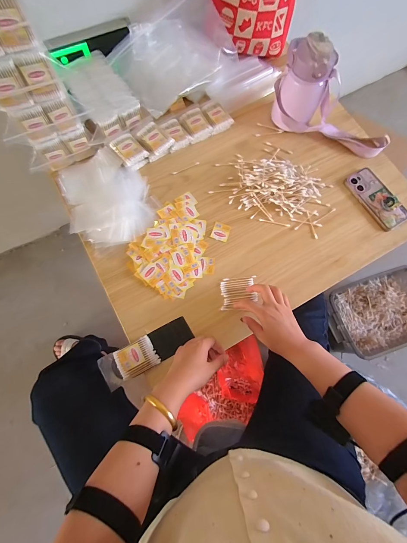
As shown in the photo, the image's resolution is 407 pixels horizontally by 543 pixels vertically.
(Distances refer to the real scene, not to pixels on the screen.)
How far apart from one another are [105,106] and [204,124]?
0.741 feet

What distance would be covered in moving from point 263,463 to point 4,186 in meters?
1.403

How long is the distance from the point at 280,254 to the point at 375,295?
58.2 cm

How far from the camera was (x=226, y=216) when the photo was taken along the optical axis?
0.589m

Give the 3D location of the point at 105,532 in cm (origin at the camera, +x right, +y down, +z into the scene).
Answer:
(-9.8, 26.3, 24.7)

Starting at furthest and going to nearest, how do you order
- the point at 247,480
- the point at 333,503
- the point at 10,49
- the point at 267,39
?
the point at 267,39 → the point at 10,49 → the point at 247,480 → the point at 333,503

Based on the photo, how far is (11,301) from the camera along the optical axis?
3.180 feet

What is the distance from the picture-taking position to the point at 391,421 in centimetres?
30.7

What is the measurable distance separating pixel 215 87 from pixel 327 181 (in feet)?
1.278

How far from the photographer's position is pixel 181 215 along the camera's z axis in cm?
58.3

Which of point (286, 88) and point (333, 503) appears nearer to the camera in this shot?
point (333, 503)

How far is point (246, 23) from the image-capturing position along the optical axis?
0.632 m

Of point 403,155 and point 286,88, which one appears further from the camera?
point 403,155

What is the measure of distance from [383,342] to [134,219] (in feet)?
2.929

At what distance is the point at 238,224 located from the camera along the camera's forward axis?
58.2 cm

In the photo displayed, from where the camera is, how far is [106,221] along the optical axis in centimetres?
55.1

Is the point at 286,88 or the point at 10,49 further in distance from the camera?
the point at 286,88

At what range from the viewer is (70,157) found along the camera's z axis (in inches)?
23.44

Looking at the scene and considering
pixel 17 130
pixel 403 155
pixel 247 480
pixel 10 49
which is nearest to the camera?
pixel 247 480

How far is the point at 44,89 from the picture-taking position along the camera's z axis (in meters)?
0.472

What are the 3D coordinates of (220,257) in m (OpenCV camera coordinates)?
(0.038, -0.031, 0.560)

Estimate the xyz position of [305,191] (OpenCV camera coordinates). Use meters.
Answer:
(0.237, -0.186, 0.586)

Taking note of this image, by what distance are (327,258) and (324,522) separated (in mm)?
479
